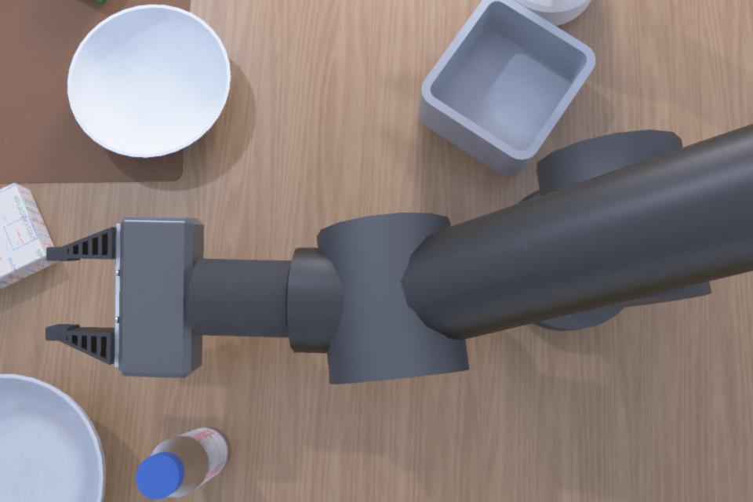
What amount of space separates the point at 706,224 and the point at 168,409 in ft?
1.525

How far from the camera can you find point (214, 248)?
60.2cm

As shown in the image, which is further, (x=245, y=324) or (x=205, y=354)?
(x=205, y=354)

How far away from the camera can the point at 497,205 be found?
0.608 metres

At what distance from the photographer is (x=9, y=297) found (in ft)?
1.950

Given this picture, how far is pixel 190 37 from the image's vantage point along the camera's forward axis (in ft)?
2.037

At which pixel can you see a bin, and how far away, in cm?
[503, 85], 62.6 cm

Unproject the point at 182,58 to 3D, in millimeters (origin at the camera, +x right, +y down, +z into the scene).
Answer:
(-193, -191, 630)

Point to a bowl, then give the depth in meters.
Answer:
(149, 81), 0.626 meters

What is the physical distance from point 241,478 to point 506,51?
47.8 cm

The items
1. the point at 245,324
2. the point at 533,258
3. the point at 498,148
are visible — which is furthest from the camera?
the point at 498,148

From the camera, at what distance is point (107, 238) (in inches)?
18.07

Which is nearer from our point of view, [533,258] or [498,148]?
[533,258]

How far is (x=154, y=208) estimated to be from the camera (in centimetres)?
60.9

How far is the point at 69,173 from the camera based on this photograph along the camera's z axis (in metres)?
0.614

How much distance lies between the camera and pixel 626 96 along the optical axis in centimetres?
62.7

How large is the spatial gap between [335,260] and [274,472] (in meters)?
0.240

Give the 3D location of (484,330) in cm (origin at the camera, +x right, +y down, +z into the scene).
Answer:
(7.0, 5.2, 41.3)

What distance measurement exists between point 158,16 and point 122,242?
27.4 centimetres
